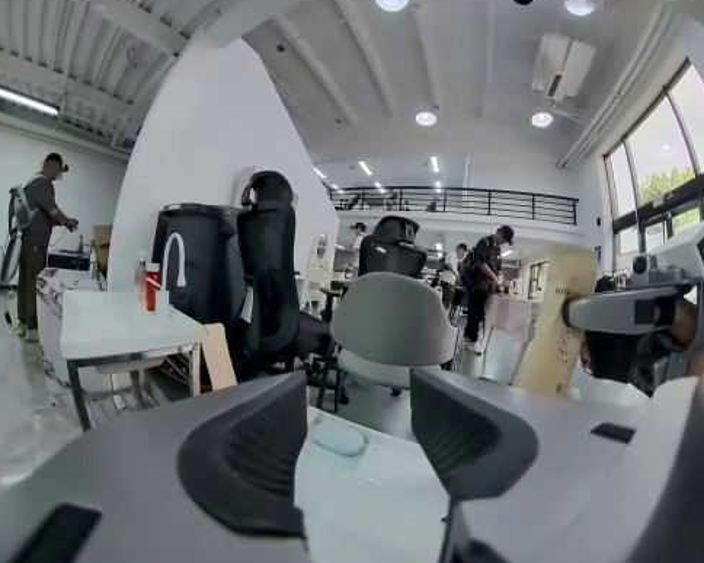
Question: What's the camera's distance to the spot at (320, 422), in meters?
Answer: 0.374

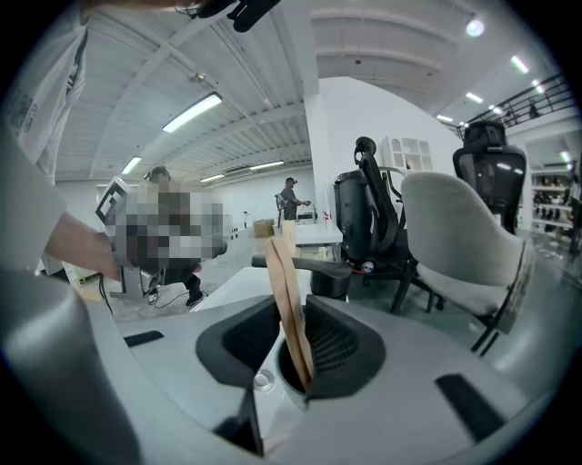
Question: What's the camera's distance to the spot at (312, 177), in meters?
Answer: 4.541

